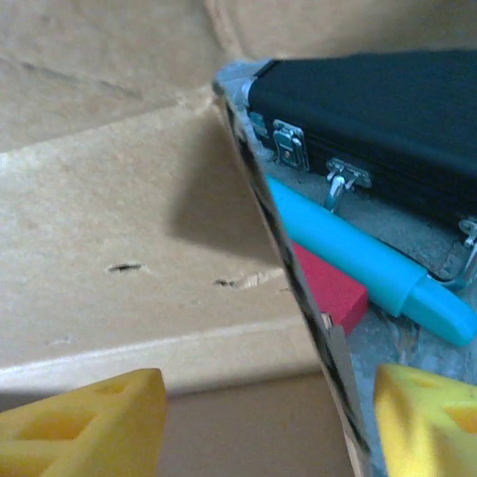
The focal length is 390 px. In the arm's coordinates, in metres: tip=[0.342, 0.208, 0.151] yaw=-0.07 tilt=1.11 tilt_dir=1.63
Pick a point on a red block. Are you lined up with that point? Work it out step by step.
Red block: at (331, 290)
Going straight down, the gripper lands at: (333, 454)
Gap right in the picture ~ 0.010 m
Gap up in the picture ~ 0.079 m
Picture right, in the arm's axes = (cos(yaw), sin(yaw)) = (cos(-0.07), sin(-0.07)) = (0.998, -0.070)
Picture up, in the arm's axes = (-sin(yaw), cos(yaw)) = (0.070, 0.998)
Move = gap right * picture right + gap up * picture up = 0.010 * (0.998, -0.070) + 0.079 * (0.070, 0.998) = (0.016, 0.078) m
Goal = tip + move = (0.342, 0.208) + (0.016, 0.078) = (0.358, 0.286) m
Length of the move = sqrt(0.016**2 + 0.078**2) = 0.080 m
Lined up (within 0.02 m)? 0.080 >= 0.02, so no
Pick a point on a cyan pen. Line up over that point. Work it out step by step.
Cyan pen: at (370, 260)
Going straight down, the gripper lands at: (333, 454)
Gap right in the picture ~ 0.034 m
Gap up in the picture ~ 0.093 m
Picture right, in the arm's axes = (cos(yaw), sin(yaw)) = (cos(-0.07), sin(-0.07)) = (0.998, -0.070)
Picture up, in the arm's axes = (-sin(yaw), cos(yaw)) = (0.070, 0.998)
Move = gap right * picture right + gap up * picture up = 0.034 * (0.998, -0.070) + 0.093 * (0.070, 0.998) = (0.040, 0.090) m
Goal = tip + move = (0.342, 0.208) + (0.040, 0.090) = (0.382, 0.298) m
Length of the move = sqrt(0.040**2 + 0.090**2) = 0.098 m
Already lined up (within 0.02 m)? 0.098 >= 0.02, so no
